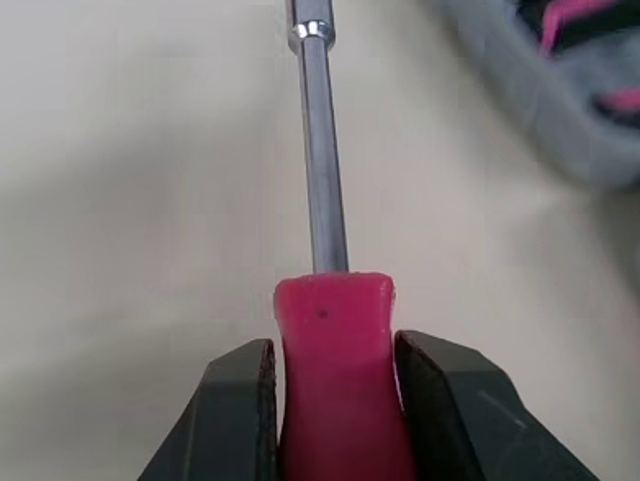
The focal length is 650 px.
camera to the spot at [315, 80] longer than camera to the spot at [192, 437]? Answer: Yes.
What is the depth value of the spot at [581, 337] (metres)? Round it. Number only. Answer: 0.14
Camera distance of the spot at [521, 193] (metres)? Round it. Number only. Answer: 0.17
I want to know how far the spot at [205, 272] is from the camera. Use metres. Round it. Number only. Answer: 0.15
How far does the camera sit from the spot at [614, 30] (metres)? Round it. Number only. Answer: 0.18
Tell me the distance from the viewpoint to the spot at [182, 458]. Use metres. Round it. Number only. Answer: 0.06
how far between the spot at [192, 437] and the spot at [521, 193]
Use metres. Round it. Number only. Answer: 0.12
